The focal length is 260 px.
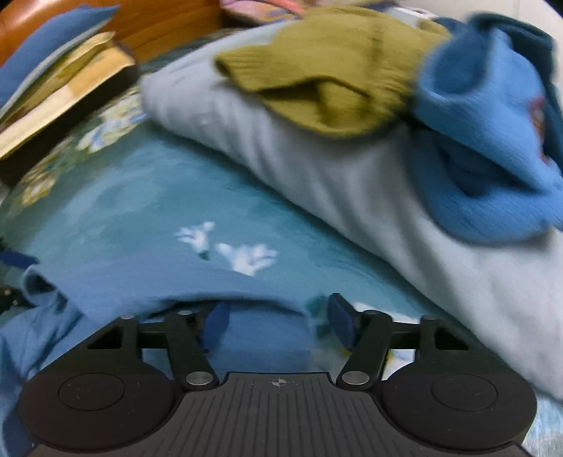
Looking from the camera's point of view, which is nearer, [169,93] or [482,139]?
[482,139]

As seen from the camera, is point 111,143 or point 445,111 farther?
point 111,143

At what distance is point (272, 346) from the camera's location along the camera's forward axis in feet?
0.467

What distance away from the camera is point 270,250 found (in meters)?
0.199

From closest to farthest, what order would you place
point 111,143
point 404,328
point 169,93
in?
1. point 404,328
2. point 169,93
3. point 111,143

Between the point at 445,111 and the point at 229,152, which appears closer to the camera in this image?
the point at 445,111

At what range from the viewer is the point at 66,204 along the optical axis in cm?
27.6

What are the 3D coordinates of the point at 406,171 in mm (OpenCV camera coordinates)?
(78, -43, 146)

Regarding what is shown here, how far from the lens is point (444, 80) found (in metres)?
0.094

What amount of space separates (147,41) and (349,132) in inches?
32.69

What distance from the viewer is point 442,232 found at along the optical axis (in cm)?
13.4

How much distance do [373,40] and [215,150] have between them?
0.202m

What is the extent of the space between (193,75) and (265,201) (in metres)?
0.188

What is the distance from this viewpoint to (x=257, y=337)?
0.470ft

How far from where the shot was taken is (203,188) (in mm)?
244

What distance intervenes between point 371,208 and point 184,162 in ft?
0.685

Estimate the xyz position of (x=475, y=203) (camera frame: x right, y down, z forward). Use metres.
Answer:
(0.107, -0.021, 0.114)

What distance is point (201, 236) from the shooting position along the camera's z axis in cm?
21.5

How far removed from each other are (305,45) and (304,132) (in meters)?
0.089

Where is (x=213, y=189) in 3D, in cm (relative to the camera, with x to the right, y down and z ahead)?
(-6.2, -5.0, 24.2)

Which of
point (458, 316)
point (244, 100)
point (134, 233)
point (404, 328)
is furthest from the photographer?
point (134, 233)

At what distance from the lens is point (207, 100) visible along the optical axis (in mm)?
223

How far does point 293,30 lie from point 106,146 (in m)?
0.330
